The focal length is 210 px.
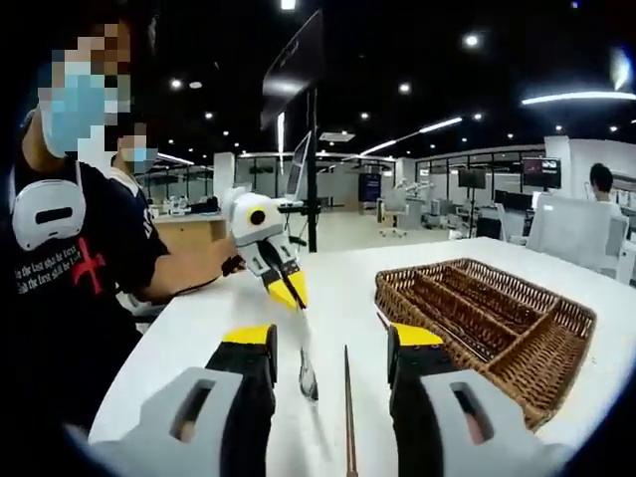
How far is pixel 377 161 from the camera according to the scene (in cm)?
551.5

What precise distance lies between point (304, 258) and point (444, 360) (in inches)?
21.63

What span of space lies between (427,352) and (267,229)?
10.33 inches

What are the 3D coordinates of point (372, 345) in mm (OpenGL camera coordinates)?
(70, -142, -246)

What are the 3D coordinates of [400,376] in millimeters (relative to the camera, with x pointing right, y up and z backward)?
(31, -54, -63)

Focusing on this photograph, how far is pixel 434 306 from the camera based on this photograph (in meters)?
0.296

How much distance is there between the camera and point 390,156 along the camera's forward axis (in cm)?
548.2

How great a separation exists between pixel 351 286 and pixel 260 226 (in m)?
0.231

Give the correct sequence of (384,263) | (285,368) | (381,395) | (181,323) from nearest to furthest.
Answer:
(381,395)
(285,368)
(181,323)
(384,263)

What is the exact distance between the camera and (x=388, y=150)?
17.787 feet

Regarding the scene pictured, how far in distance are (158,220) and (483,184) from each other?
4.899 m

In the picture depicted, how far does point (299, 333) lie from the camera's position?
27.6 cm

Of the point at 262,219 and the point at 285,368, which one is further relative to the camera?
the point at 262,219

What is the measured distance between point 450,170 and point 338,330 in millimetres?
6034

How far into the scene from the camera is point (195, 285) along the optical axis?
0.375 meters

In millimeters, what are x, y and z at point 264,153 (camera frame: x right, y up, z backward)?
(-1539, 2369, -5465)

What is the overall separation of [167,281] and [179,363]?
230mm

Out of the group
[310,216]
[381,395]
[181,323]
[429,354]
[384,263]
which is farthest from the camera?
[310,216]

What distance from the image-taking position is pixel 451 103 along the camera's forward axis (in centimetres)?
272.3

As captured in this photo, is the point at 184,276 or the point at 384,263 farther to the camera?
the point at 384,263

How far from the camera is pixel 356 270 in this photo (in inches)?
19.95

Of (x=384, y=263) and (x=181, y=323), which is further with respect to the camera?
(x=384, y=263)

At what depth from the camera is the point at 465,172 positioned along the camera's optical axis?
3131mm
